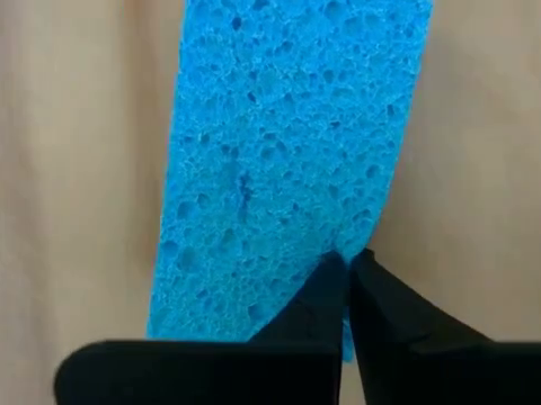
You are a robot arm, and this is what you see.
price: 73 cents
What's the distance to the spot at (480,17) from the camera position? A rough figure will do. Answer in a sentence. The camera is separated from the spot at (480,17) by 10cm.
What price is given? 73 cents
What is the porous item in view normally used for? It is normally used for wiping and cleaning surfaces or dishes.
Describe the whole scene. A bright blue sponge with many small holes lies on a light, wood-grained surface. The dark fingers of a gripper come in from the bottom of the view and meet at the sponge's lower right edge.
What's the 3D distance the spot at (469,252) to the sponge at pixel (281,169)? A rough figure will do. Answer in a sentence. The distance of the spot at (469,252) from the sponge at pixel (281,169) is about 6cm.
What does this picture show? A black gripper reaches toward a flat blue sponge on a pale wooden surface.
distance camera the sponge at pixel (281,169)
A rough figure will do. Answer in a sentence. The camera sees the sponge at pixel (281,169) at a depth of 10cm.
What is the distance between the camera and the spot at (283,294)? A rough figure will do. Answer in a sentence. The z-distance from the camera to the spot at (283,294) is 10cm.
